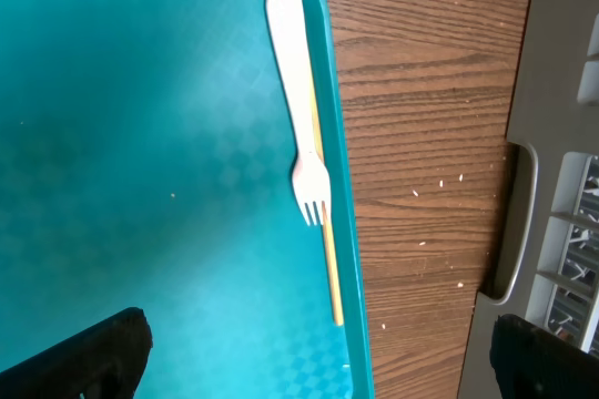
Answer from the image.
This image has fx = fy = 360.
Q: distance from fingertips to the white fork? Tell me briefly.
A: The gap from the gripper tips to the white fork is around 0.187 metres.
